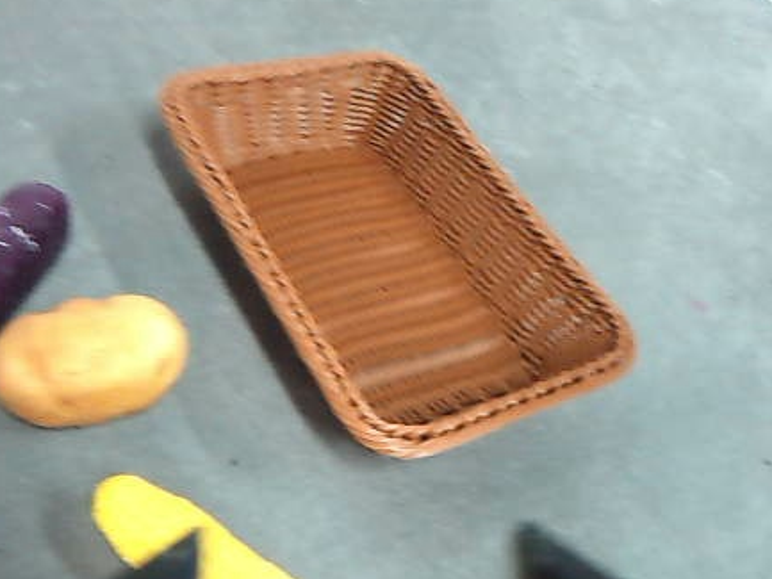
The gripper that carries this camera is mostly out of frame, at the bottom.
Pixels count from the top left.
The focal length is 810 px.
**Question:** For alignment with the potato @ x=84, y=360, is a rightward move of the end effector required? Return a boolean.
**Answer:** false

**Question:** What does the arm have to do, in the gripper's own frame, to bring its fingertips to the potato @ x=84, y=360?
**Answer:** left 0.130 m, down 0.050 m and forward 0.247 m

